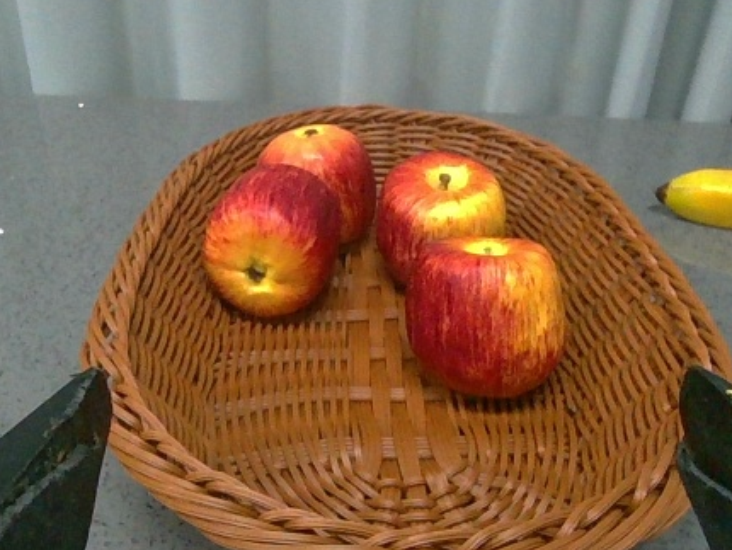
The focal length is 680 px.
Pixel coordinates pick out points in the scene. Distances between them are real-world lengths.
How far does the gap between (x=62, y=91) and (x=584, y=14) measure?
1.700 feet

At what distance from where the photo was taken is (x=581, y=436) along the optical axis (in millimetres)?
285

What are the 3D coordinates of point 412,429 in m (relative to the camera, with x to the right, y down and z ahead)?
(0.019, 0.063, 0.286)

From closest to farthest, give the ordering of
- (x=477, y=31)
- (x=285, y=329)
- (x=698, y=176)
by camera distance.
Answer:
(x=285, y=329), (x=698, y=176), (x=477, y=31)

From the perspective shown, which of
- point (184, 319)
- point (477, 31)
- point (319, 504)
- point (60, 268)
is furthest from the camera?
point (477, 31)

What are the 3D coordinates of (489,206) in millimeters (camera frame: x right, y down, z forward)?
(61, -34, 344)

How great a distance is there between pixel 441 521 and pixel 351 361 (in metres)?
0.093

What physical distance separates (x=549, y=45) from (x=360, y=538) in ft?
1.905

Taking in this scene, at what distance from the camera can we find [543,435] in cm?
28.6

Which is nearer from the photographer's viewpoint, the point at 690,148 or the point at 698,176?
the point at 698,176

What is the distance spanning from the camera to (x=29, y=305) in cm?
35.9

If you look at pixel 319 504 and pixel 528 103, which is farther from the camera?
pixel 528 103

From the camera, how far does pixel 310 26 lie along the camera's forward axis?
64.9 centimetres

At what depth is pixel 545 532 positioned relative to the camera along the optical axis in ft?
0.592

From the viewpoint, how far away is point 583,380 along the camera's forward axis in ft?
0.995

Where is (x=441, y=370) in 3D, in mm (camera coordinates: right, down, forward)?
(30, 38, 281)

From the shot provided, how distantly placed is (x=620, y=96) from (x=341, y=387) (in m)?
0.489

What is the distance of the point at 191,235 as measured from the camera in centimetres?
33.9

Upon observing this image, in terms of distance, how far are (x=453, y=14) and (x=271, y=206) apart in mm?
419

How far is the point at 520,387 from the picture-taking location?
0.916 feet

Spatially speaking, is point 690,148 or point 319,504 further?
point 690,148

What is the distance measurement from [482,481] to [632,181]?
354 mm

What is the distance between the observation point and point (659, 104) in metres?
0.675
